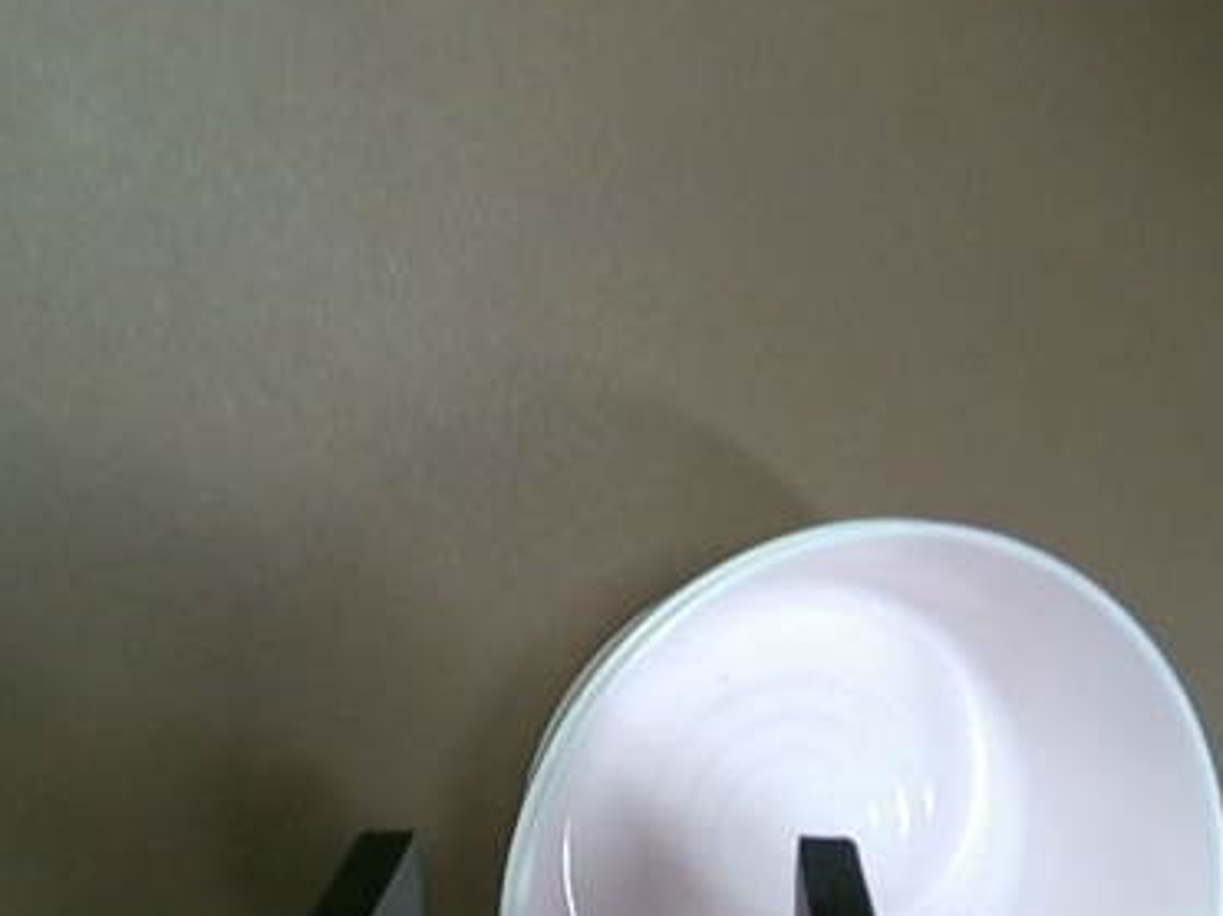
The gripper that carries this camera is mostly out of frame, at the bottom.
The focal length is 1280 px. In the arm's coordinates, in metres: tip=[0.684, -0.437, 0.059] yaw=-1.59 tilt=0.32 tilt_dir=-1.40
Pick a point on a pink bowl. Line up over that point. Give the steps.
Pink bowl: pixel (941, 769)
Where the gripper would land: (545, 810)
Offset right in the image ≈ 0.078 m
Offset up in the image ≈ -0.007 m (measured parallel to the ground, though from here the point appears above the landing spot)
Image right, in the arm's axes = (cos(yaw), sin(yaw)) = (cos(-1.59), sin(-1.59)) = (-0.019, -1.000)
Image up, in the arm's axes = (-sin(yaw), cos(yaw)) = (1.000, -0.019)
Move = offset right × image right + offset up × image up = 0.078 × (-0.019, -1.000) + (-0.007) × (1.000, -0.019) = (-0.008, -0.078) m
Goal = tip + move = (0.684, -0.437) + (-0.008, -0.078) = (0.676, -0.515) m
Length of the move = √((-0.008)² + (-0.078)²) = 0.078 m
Already lined up (within 0.02 m)? 0.078 ≥ 0.02, so no
